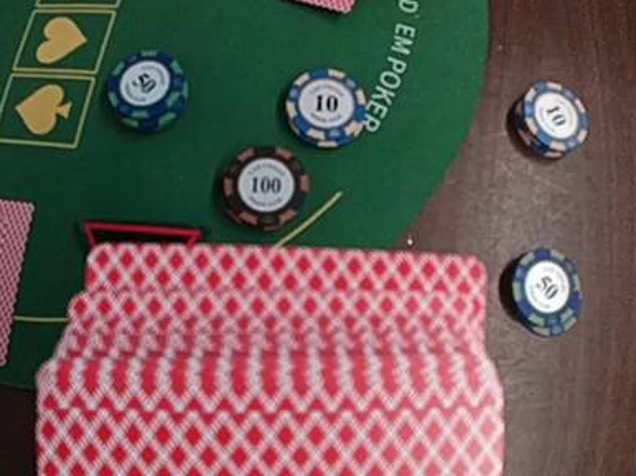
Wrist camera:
[request] I'm wondering how far pixel (x=20, y=129) is from pixel (x=498, y=160). Measure in centimeters. Answer in JSON.
[reply] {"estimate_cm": 26.2}
[request] Give the depth of pixel (x=498, y=160) relative to the camera. Measure in centimeters. Answer in JSON.
[reply] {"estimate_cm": 28.9}
[request] Measure the straight-line distance from pixel (x=597, y=134) to pixel (x=254, y=191). Measure in centimeters. Answer in JSON.
[reply] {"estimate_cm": 20.2}
[request] Range to pixel (x=20, y=129) (centimeters)? Answer in JSON.
[reply] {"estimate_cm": 27.5}
[request] Say the depth of pixel (x=254, y=191). Measure in centimeters. Answer in JSON.
[reply] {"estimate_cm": 26.0}
[request] what depth is pixel (x=63, y=173) at
Measure in centimeters. Answer in JSON.
[reply] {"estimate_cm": 27.1}
